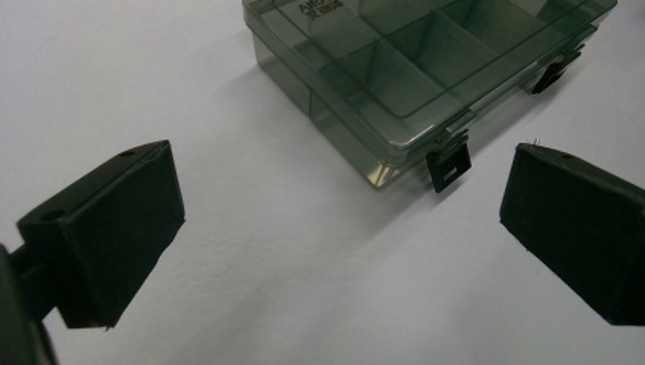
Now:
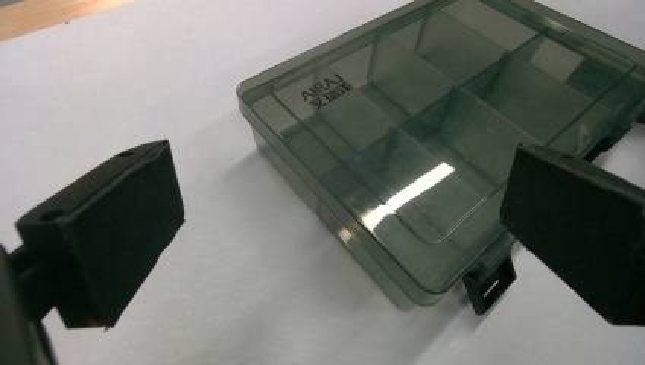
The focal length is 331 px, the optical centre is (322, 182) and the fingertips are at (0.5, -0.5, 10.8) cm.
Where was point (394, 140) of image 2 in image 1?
[377, 48]
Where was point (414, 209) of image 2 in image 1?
[390, 94]
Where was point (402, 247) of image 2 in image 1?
[376, 118]
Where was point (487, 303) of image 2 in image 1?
[445, 183]
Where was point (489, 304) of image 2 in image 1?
[446, 184]
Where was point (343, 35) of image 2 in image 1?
out of view
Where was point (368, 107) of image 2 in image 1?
[356, 20]
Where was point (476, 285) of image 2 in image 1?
[437, 163]
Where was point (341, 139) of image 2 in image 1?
[332, 43]
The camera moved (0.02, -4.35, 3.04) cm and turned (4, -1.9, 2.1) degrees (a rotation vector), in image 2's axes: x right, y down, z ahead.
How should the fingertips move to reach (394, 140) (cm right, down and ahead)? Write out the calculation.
Match in image 1: (377, 48)
Lens distortion: small
With the camera's turn undone = (377, 48) rotated by (-4, 1.9, -2.1) degrees = (382, 71)
Shift in y = 71 - 140 = -69 px
Pixels from centre = 71 - 182 = -111 px
Depth = (focal length × move down - pixels from centre × move ahead) / shift = (331 × (-4.35) - (-111) × 3.04) / (-69) = (-1439.85 - (-337.44)) / (-69) = -1102.41 / (-69) = 16.0 cm
Right of the camera = (x - centre x) × depth / focal length = (394 - 322) × 16.0 / 331 = 3.5 cm
Down from the camera = (y - centre y) × depth / focal length = (140 - 182) × 16.0 / 331 = -2.0 cm
Offset = (right, down, depth) - fingertips = (3.5, -2.0, 16.0) - (0.5, -0.5, 10.8) = (3.0, -1.5, 5.2) cm
Would closing now pinch that exact spot? no
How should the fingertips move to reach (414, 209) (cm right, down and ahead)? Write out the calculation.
Match in image 1: (390, 94)
Lens distortion: small
With the camera's turn undone = (390, 94) rotated by (-4, 1.9, -2.1) degrees = (397, 115)
Shift in y = 115 - 209 = -94 px
Pixels from centre = 115 - 182 = -67 px
Depth = (focal length × move down - pixels from centre × move ahead) / shift = (331 × (-4.35) - (-67) × 3.04) / (-94) = (-1439.85 - (-203.68)) / (-94) = -1236.17 / (-94) = 13.2 cm
Right of the camera = (x - centre x) × depth / focal length = (414 - 322) × 13.2 / 331 = 3.7 cm
Down from the camera = (y - centre y) × depth / focal length = (209 - 182) × 13.2 / 331 = 1.1 cm
Offset = (right, down, depth) - fingertips = (3.7, 1.1, 13.2) - (0.5, -0.5, 10.8) = (3.2, 1.6, 2.4) cm
Would closing now pinch that exact spot? no
